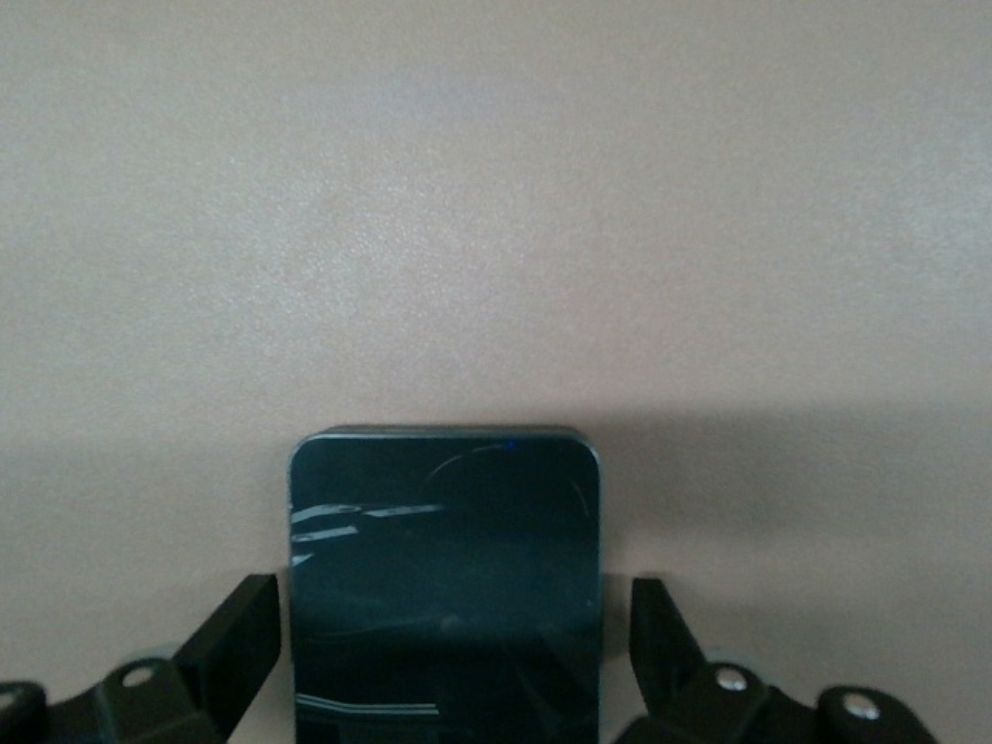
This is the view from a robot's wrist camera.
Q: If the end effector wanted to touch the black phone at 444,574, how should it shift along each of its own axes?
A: The gripper-frame move from the fingertips to the black phone at 444,574 is 0.003 metres to the left, 0.015 metres up and 0.021 metres back.
